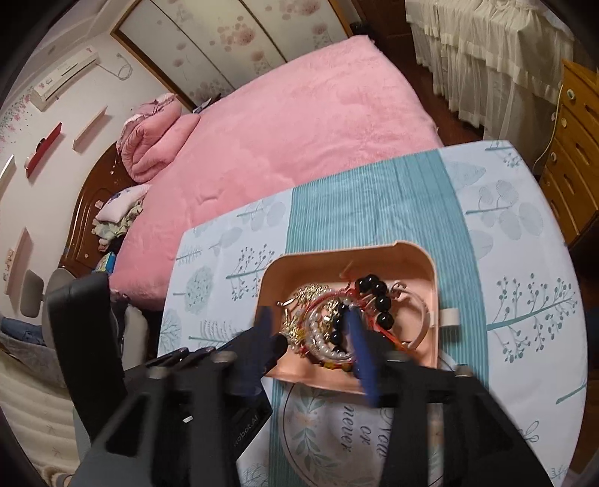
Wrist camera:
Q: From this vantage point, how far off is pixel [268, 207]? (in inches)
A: 14.5 inches
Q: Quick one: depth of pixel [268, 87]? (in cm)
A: 110.8 centimeters
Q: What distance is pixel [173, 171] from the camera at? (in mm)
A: 1174 millimeters
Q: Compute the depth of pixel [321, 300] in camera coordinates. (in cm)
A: 24.5 centimeters
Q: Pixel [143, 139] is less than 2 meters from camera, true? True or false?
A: true
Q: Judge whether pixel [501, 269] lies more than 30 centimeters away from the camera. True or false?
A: false
